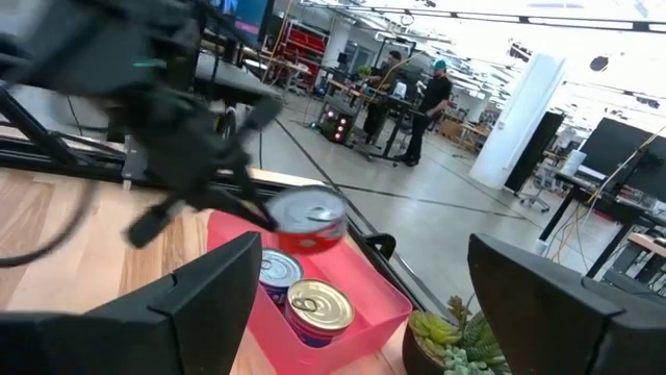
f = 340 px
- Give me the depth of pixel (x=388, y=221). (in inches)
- Maybe 125.0 inches.
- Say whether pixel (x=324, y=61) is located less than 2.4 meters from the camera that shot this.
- no
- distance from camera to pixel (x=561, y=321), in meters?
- Estimated at 0.069 meters.
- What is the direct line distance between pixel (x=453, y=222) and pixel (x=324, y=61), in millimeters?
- Looks like 3177 millimeters.
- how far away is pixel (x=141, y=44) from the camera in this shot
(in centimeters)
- Looks like 22.7 centimeters.
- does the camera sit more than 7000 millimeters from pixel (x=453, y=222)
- no
